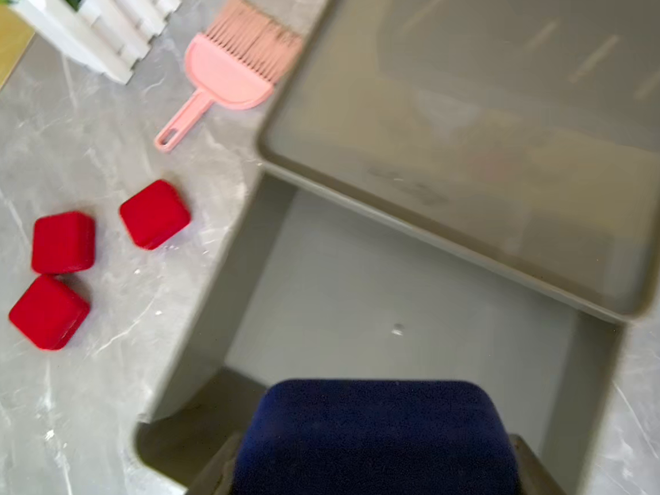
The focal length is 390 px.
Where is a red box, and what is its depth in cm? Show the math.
Position in the image: (62, 242)
Edge pixels: (63, 213), (63, 273)
Size in pixels = 273 - 213 = 60 px
True size ≈ 6.2 cm
Depth = focal length × true size / size in pixels = 390 × 6.2 / 60 = 40.3 cm
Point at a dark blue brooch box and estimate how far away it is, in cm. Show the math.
Position in the image: (373, 437)
Edge pixels: (234, 478), (518, 478)
Size in pixels = 518 - 234 = 284 px
True size ≈ 5.5 cm
Depth = focal length × true size / size in pixels = 390 × 5.5 / 284 = 7.6 cm
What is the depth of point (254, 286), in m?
0.247
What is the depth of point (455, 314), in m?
0.236
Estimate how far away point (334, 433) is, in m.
0.076
